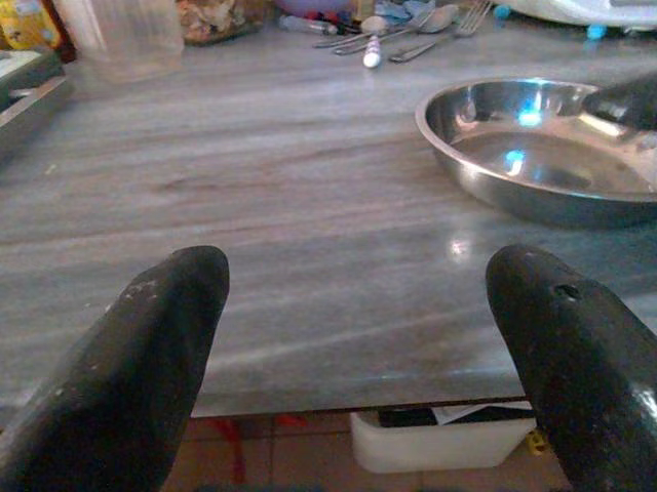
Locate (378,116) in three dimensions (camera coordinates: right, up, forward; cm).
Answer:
(3.0, 8.4, 27.3)

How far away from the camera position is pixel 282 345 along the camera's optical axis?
134 millimetres

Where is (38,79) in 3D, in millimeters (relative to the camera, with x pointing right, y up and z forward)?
(-227, 129, 325)

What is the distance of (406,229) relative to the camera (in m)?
0.181

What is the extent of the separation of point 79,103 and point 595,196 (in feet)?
1.086

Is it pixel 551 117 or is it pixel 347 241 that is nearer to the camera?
pixel 347 241

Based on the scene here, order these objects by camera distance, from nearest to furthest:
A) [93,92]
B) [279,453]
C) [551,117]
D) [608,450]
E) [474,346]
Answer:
[608,450] → [474,346] → [551,117] → [93,92] → [279,453]

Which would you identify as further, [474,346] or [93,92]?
[93,92]

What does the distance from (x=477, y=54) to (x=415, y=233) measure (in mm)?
287

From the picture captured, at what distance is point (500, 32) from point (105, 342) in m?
0.499

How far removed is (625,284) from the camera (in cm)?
15.3

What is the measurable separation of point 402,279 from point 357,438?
0.595 metres

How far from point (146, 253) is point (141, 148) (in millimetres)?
105

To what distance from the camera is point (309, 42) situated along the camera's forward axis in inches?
16.49

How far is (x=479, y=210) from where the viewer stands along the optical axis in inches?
7.50

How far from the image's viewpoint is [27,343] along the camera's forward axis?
5.38 inches

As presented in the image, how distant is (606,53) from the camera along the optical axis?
383mm

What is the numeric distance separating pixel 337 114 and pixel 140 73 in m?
0.190

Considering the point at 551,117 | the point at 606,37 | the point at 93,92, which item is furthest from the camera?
the point at 606,37

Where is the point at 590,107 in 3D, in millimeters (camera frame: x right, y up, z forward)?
(139, 74, 225)

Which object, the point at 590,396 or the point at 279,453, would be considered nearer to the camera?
the point at 590,396

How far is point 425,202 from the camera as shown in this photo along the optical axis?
0.644 feet

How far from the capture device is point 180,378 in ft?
0.243
